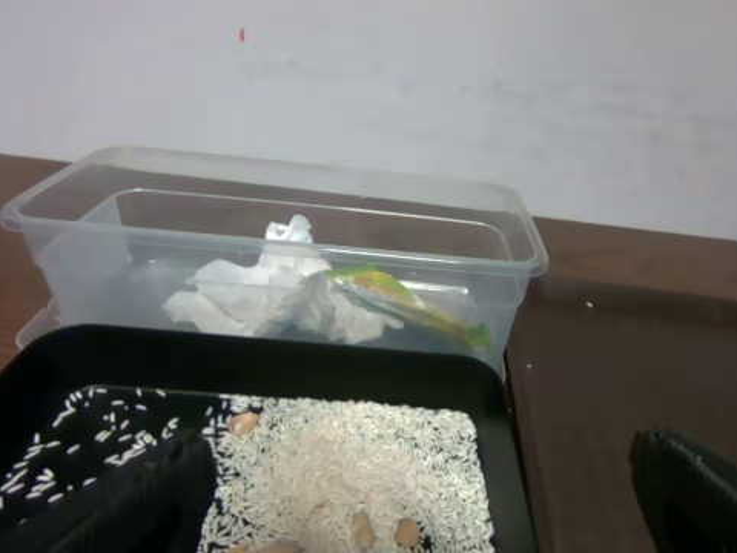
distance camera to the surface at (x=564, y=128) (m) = 0.55
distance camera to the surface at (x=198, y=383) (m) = 0.32
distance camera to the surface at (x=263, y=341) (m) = 0.31
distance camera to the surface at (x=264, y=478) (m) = 0.27
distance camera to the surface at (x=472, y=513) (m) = 0.26
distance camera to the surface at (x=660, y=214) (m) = 0.59
